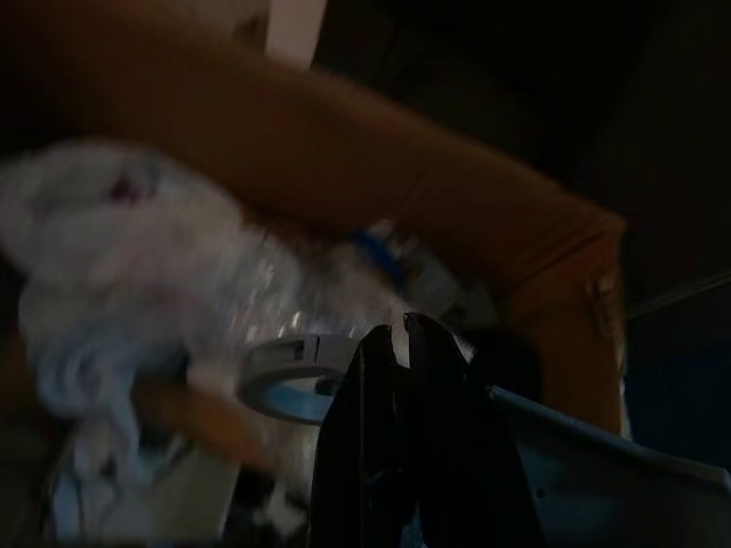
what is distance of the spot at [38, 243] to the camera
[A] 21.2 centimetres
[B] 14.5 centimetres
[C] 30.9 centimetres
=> C
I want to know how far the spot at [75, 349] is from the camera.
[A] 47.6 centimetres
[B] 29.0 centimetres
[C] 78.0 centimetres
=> B
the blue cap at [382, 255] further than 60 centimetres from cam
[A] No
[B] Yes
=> A
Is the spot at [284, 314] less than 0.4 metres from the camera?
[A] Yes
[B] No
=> A
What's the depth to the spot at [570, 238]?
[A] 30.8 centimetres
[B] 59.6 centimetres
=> A
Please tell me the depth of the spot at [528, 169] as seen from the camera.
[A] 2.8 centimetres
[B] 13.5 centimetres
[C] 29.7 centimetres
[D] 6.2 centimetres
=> C
